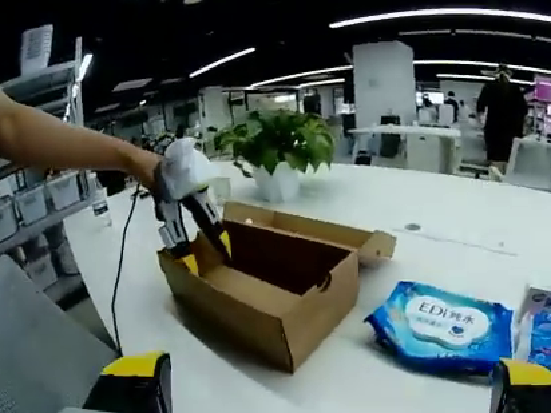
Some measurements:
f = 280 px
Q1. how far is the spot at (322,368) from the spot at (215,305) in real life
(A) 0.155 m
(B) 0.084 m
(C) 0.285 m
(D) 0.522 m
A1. (A)

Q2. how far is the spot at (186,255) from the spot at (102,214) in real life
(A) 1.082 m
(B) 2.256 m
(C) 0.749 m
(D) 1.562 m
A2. (C)

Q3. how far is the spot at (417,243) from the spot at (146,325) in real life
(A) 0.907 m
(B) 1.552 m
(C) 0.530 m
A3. (C)

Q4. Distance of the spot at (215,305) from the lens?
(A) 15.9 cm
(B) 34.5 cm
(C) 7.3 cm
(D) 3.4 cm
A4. (B)

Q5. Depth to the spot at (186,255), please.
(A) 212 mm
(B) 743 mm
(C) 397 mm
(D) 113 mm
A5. (C)

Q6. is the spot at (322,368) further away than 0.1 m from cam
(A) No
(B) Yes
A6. (B)

